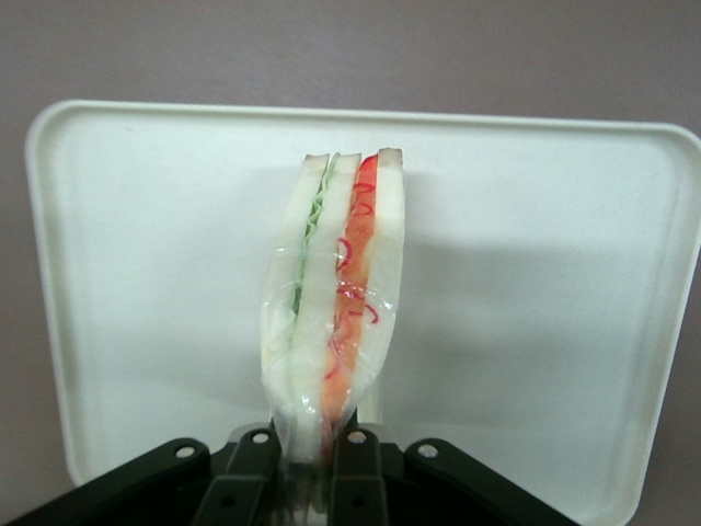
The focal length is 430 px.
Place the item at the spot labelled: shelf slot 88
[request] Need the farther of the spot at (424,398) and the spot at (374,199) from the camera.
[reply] spot at (424,398)
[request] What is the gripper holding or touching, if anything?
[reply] A sandwich in clear wrapping
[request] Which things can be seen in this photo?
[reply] A wrapped sandwich, a pale tray and the black fingers of a gripper are in view.
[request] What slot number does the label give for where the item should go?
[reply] The label gives slot 88.
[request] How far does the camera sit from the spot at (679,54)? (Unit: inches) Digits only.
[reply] 8.8
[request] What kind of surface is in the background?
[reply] A plain grey-brown surface
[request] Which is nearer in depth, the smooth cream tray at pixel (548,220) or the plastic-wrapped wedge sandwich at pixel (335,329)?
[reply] plastic-wrapped wedge sandwich
